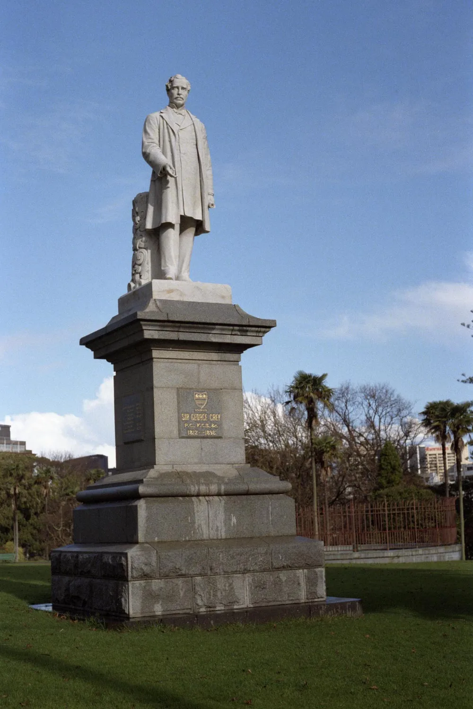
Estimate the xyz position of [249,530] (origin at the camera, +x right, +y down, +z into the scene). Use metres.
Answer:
(0.16, 2.12, 10.90)

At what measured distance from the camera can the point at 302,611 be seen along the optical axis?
1055 centimetres

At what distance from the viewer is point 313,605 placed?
10.6 m

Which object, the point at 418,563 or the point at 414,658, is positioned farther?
the point at 418,563

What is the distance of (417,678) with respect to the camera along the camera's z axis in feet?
23.9

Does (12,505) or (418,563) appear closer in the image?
(418,563)

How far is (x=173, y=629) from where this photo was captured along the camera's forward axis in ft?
31.3

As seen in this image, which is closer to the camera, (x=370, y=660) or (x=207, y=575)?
(x=370, y=660)

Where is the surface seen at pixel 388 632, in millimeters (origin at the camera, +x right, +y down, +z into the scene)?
(1612, 2945, 9586)

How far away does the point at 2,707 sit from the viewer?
634 cm

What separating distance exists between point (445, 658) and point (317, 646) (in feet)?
3.97

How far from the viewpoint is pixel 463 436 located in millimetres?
46094

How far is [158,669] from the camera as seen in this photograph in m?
7.55

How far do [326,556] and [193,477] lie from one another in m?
19.0

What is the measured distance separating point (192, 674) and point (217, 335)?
16.2 ft

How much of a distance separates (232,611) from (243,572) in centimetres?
47

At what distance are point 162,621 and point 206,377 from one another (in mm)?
3123

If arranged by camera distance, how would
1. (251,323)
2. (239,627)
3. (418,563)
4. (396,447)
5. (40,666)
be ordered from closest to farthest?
(40,666) < (239,627) < (251,323) < (418,563) < (396,447)

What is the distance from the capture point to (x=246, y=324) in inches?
454

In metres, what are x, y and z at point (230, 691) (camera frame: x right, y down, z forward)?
(-0.05, 2.54, 6.81)

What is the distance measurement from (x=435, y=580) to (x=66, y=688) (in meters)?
11.0

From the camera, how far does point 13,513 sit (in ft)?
194

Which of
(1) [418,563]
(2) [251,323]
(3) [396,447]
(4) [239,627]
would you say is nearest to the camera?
(4) [239,627]
